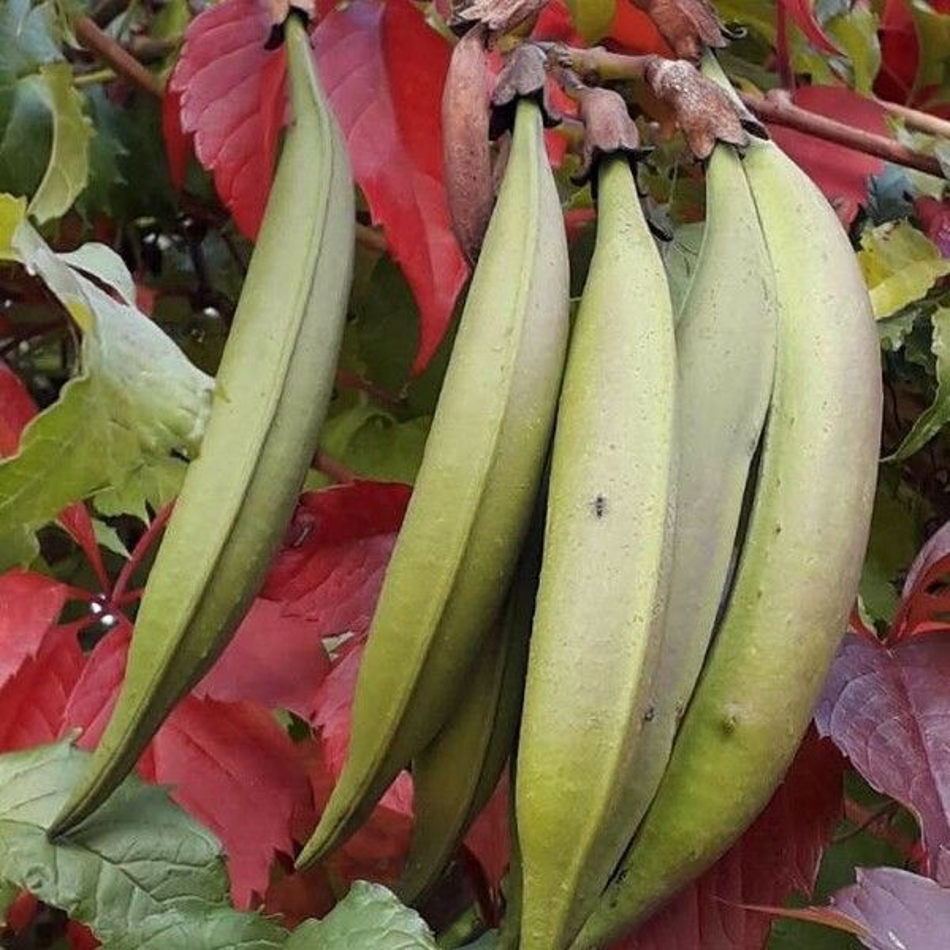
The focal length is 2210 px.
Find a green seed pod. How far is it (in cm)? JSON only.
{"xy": [773, 556], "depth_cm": 36.2}
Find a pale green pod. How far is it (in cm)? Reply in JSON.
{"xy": [241, 437], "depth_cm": 38.1}
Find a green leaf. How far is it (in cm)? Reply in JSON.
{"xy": [64, 144], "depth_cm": 51.3}
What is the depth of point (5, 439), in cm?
46.9
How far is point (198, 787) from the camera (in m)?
0.429
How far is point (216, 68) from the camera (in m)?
0.470
